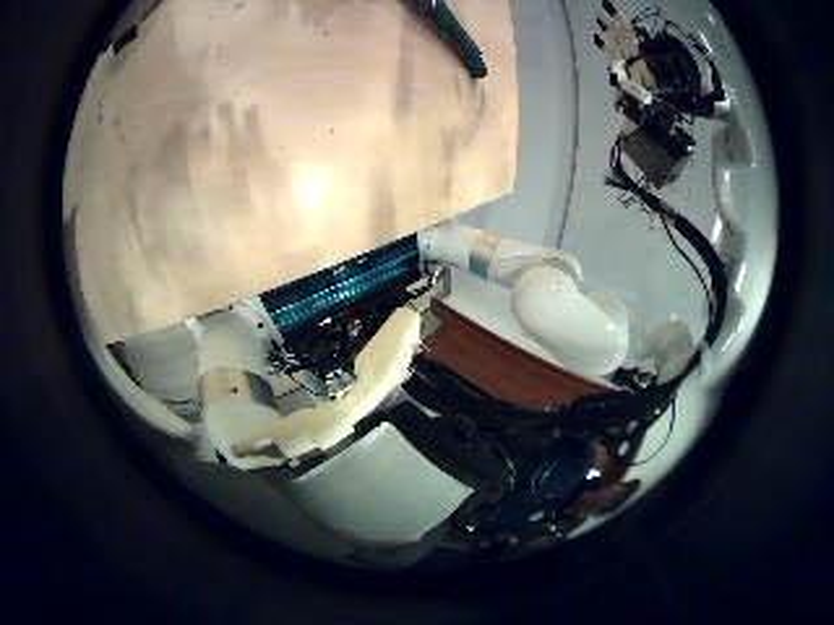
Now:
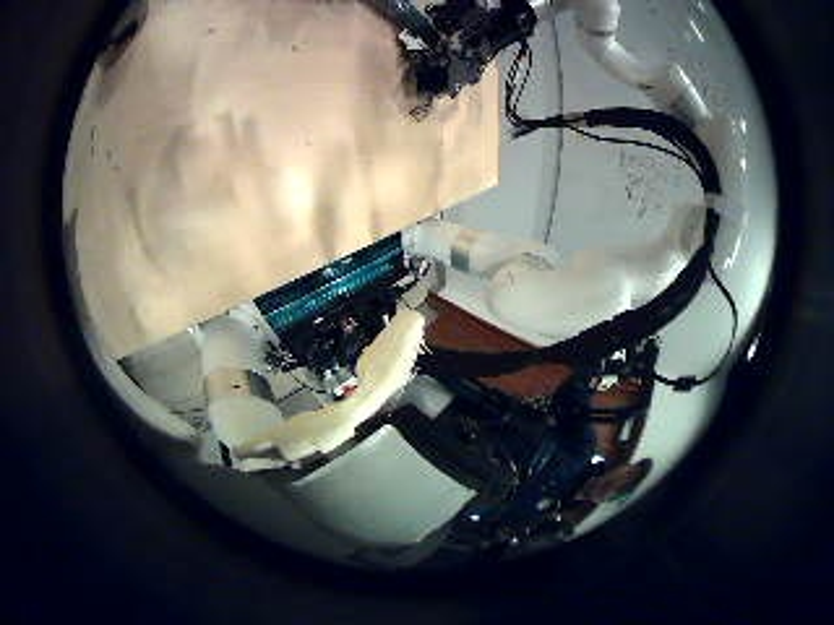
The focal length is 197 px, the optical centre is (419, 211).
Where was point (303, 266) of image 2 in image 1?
[313, 264]
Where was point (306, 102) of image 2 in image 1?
[326, 92]
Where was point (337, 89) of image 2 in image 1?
[360, 81]
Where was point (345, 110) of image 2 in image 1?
[367, 103]
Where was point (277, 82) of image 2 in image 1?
[297, 68]
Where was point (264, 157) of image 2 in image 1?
[279, 146]
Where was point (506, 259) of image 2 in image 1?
[525, 265]
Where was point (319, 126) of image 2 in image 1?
[339, 117]
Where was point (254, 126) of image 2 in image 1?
[270, 112]
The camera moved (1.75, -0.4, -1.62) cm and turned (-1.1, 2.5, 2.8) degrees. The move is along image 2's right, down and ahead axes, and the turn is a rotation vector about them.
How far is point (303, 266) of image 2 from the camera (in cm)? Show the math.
Same point in image 1: (313, 264)
Lens distortion: too large to triangulate
Depth ≈ 26.2 cm
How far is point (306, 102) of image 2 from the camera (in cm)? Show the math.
Same point in image 1: (326, 92)
Lens distortion: too large to triangulate
Depth ≈ 21.7 cm
